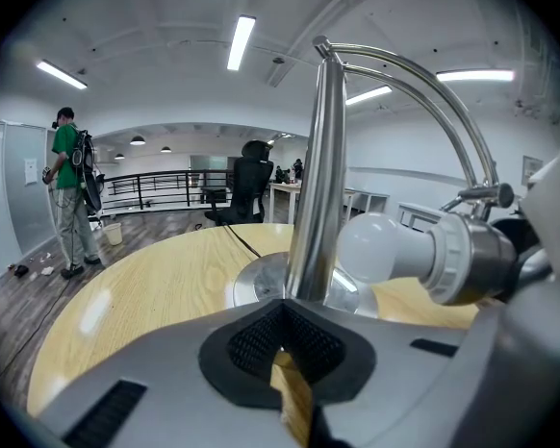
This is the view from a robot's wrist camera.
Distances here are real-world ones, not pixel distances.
Can you measure the spot at (389, 195) to the spot at (327, 107)?
=> 457 cm
what depth is the spot at (360, 289) at
=> 15 cm
Quick check: how far is the spot at (340, 108) from the spot at (360, 289)?
=> 18 cm
Out of the spot at (327, 107) and the spot at (408, 186), which is closer in?
=> The spot at (327, 107)
how far is it the spot at (326, 193) to the spot at (408, 186)
=> 444 cm
I'm trying to figure out if the spot at (389, 195) or the spot at (326, 193) is closer to the camera. Which?
=> The spot at (326, 193)
Between the spot at (340, 108) and the spot at (241, 112), which is at greater depth?
=> The spot at (241, 112)
